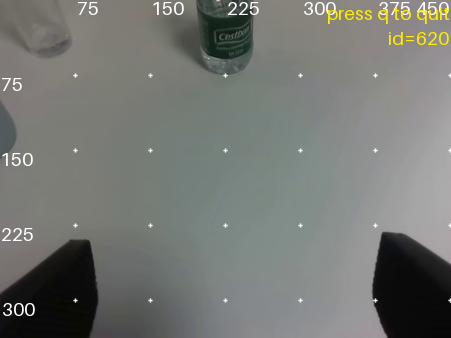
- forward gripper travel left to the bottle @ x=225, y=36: 366 millimeters
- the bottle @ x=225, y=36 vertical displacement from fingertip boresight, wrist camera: 34 millimeters up
